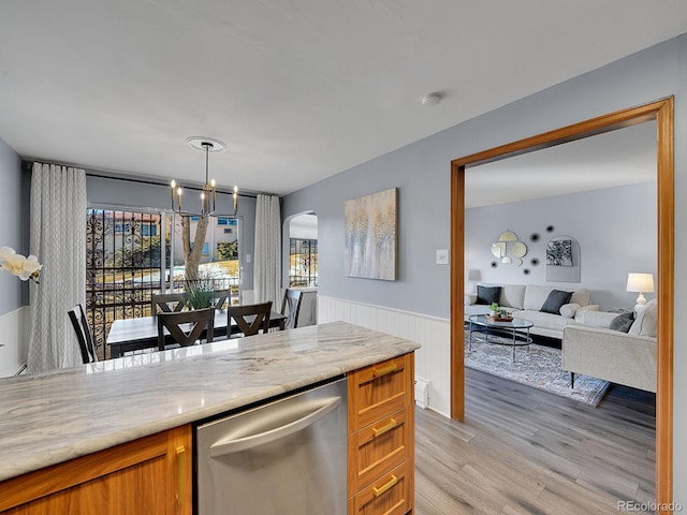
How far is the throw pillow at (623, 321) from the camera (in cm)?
320.3
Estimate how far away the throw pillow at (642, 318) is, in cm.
278.5
